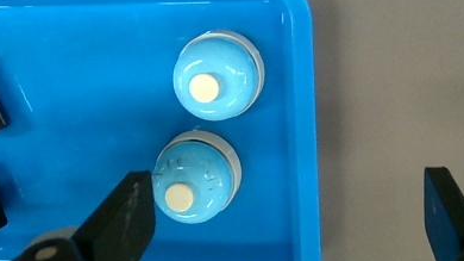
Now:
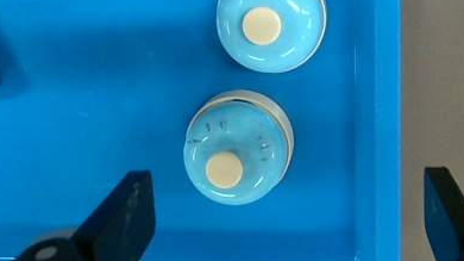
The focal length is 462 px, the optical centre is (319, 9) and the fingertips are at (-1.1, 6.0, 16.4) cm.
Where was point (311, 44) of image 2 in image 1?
[249, 95]
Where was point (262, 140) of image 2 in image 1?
[209, 173]
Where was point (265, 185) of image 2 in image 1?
[216, 207]
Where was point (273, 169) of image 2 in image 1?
[221, 195]
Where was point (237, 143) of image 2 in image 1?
[189, 177]
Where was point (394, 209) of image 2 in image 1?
[313, 228]
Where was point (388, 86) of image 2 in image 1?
[306, 131]
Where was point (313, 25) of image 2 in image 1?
[248, 82]
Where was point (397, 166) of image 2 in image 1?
[315, 194]
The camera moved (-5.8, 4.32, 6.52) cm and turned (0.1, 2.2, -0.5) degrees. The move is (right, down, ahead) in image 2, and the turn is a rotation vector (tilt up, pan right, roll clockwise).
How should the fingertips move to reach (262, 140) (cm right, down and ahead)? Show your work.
Same point in image 1: (209, 173)
Lens distortion: small
Without the rotation = (209, 173) rotated by (-0.1, -2.2, 0.5) degrees = (189, 175)
Shift in x = 189 − 262 = -73 px
Pixels from centre = 189 − 319 = -130 px
Depth = (focal length × move right − pixels from centre × move ahead) ÷ shift = (462 × (-5.8) − (-130) × 6.52) ÷ (-73) = (-2679.6 − (-847.6)) ÷ (-73) = -1832 ÷ (-73) = 25.1 cm
Right of the camera = (x − centre x) × depth ÷ focal length = (262 − 319) × 25.1 ÷ 462 = -3.1 cm
Down from the camera = (y − centre y) × depth ÷ focal length = (140 − 9) × 25.1 ÷ 462 = 7.1 cm
Offset = (right, down, depth) − fingertips = (-3.1, 7.1, 25.1) − (-1.1, 6.0, 16.4) = (-2.0, 1.1, 8.7) cm
Would the fingertips close on that exact spot? no
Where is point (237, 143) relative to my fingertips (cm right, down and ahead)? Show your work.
Same point in image 1: (189, 177)
Lens distortion: small
Without the rotation = (189, 177) rotated by (-0.1, -2.2, 0.5) degrees = (168, 179)
Shift in x = 168 − 237 = -69 px
Pixels from centre = 168 − 319 = -151 px
Depth = (focal length × move right − pixels from centre × move ahead) ÷ shift = (462 × (-5.8) − (-151) × 6.52) ÷ (-69) = (-2679.6 − (-984.52)) ÷ (-69) = -1695.08 ÷ (-69) = 24.6 cm
Right of the camera = (x − centre x) × depth ÷ focal length = (237 − 319) × 24.6 ÷ 462 = -4.4 cm
Down from the camera = (y − centre y) × depth ÷ focal length = (143 − 9) × 24.6 ÷ 462 = 7.1 cm
Offset = (right, down, depth) − fingertips = (-4.4, 7.1, 24.6) − (-1.1, 6.0, 16.4) = (-3.3, 1.1, 8.2) cm
Would the fingertips close on that exact spot? no
